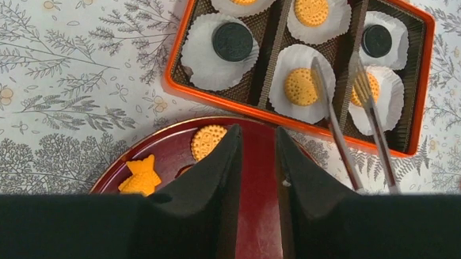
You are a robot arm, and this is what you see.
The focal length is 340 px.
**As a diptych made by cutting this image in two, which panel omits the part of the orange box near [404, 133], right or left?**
Left.

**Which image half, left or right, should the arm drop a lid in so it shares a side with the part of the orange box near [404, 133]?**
Right.

